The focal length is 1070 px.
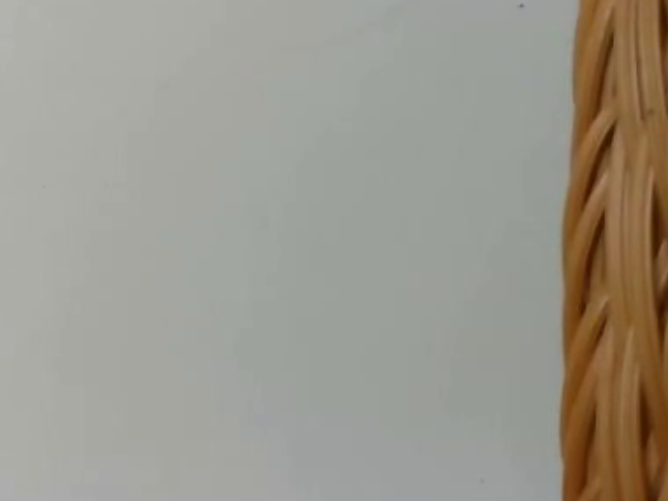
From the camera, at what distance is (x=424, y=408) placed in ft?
0.907

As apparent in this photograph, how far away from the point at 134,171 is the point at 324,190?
0.047 metres

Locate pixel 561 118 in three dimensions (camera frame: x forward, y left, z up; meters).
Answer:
(0.291, -0.061, 0.035)

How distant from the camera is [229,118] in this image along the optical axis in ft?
0.872

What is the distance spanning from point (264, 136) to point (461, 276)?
0.206 feet

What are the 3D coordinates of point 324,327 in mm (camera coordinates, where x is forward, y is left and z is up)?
(270, 2, -19)

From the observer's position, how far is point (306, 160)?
0.271m

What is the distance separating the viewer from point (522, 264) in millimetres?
286

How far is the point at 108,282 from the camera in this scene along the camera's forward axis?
0.255 m

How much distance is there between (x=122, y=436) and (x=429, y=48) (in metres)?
0.125

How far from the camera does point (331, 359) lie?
0.885 feet

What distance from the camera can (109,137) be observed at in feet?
0.844

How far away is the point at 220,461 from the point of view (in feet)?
0.855

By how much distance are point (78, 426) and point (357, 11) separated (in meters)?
0.123

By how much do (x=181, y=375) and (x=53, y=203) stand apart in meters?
0.050

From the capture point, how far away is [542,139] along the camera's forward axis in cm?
29.0

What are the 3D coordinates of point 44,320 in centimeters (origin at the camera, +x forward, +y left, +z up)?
(25.1, 6.7, -1.6)

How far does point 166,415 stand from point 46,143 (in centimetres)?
6.9
